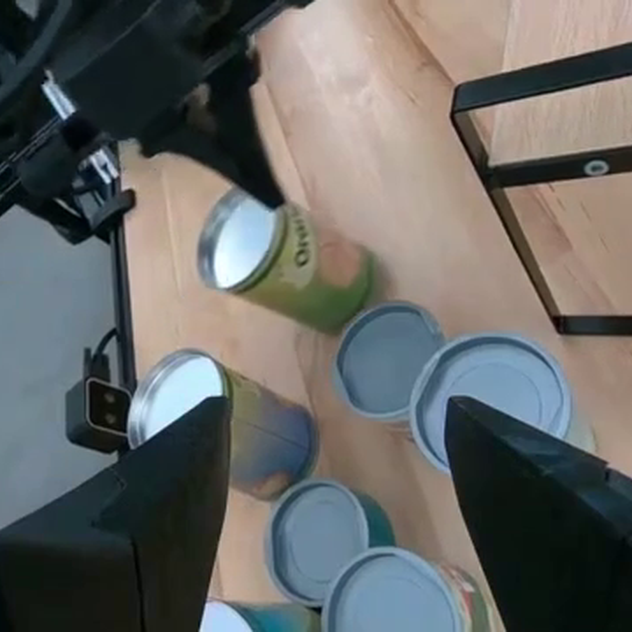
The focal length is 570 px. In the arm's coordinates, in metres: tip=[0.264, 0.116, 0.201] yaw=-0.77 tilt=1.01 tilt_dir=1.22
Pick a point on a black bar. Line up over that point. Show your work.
Black bar: at (574, 72)
Going straight down, the gripper lands at: (570, 552)
Error right in the image ≈ 0.058 m
Error up in the image ≈ 0.098 m
Image right, in the arm's axes = (cos(yaw), sin(yaw)) = (cos(-0.77), sin(-0.77)) = (0.718, -0.696)
Image up, in the arm's axes = (-sin(yaw), cos(yaw)) = (0.696, 0.718)
Move = error right × image right + error up × image up = 0.058 × (0.718, -0.696) + 0.098 × (0.696, 0.718) = (0.110, 0.030) m
New position = tip + move = (0.264, 0.116) + (0.110, 0.030) = (0.374, 0.146) m
Distance to move = √(0.110² + 0.030²) = 0.114 m
Lined up already (within 0.02 m)? 0.114 ≥ 0.02, so no
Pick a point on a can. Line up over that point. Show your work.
Can: at (283, 262)
Going straight down, the gripper lands at: (570, 552)
Error right in the image ≈ -0.098 m
Error up in the image ≈ 0.149 m
Image right, in the arm's axes = (cos(yaw), sin(yaw)) = (cos(-0.77), sin(-0.77)) = (0.718, -0.696)
Image up, in the arm's axes = (-sin(yaw), cos(yaw)) = (0.696, 0.718)
Move = error right × image right + error up × image up = -0.098 × (0.718, -0.696) + 0.149 × (0.696, 0.718) = (0.033, 0.175) m
New position = tip + move = (0.264, 0.116) + (0.033, 0.175) = (0.297, 0.291) m
Distance to move = √(0.033² + 0.175²) = 0.178 m
Lined up already (within 0.02 m)? 0.178 ≥ 0.02, so no
